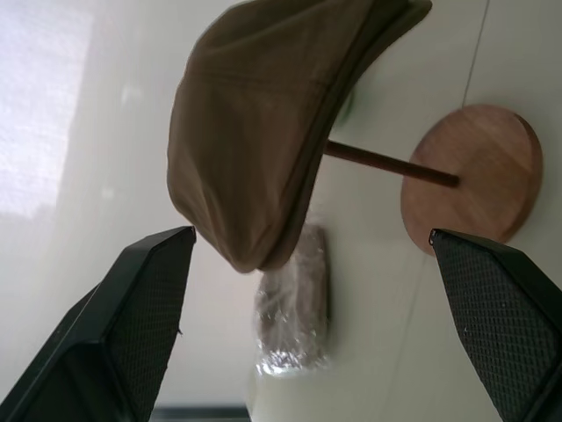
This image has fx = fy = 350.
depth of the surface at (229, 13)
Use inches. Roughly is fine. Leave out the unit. 8
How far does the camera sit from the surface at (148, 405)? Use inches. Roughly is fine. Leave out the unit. 3
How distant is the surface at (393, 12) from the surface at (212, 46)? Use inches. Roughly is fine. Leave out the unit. 4
